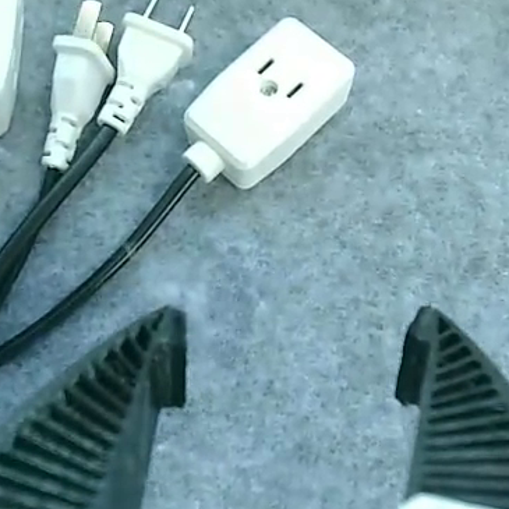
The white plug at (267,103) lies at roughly 180 millimetres from the camera.
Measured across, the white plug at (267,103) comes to 32 millimetres.
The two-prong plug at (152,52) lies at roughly 197 millimetres from the camera.
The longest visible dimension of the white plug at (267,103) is 55 millimetres.
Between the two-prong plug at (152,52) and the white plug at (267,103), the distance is 43 millimetres.
